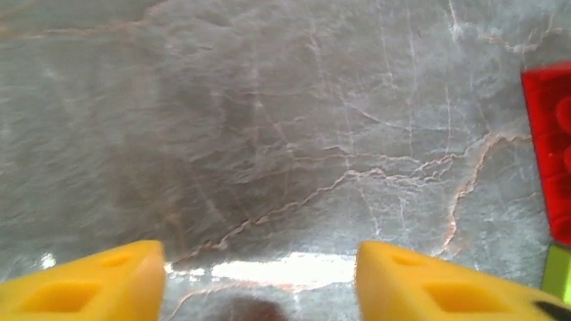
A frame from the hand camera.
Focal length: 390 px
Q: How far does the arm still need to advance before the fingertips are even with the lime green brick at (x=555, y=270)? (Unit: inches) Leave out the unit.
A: 1.3
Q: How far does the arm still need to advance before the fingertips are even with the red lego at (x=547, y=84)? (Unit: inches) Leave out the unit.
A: 2.0
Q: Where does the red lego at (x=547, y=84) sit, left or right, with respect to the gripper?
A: right
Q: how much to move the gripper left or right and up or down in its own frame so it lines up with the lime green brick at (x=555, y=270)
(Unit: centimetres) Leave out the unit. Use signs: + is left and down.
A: -10.7, 3.8
